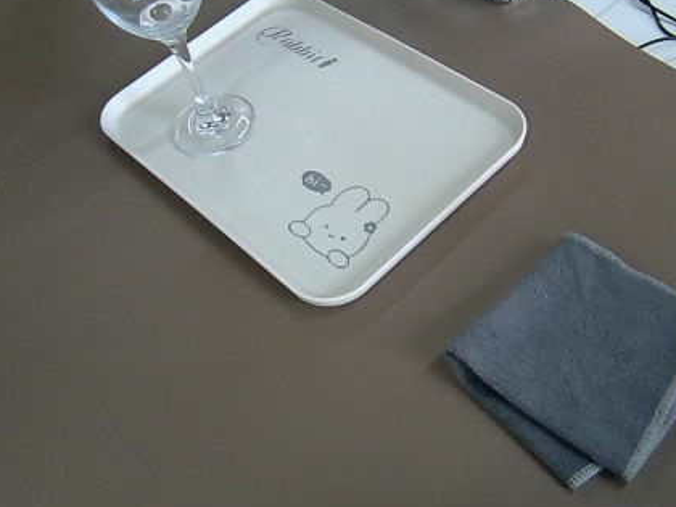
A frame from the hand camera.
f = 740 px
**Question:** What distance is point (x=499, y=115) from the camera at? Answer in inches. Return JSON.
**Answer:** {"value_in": 22.3}

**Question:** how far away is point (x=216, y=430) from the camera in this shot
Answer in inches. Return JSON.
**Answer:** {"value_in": 18.1}

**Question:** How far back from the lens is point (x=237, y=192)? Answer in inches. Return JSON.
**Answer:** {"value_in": 22.6}

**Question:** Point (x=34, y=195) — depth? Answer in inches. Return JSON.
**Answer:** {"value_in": 24.3}

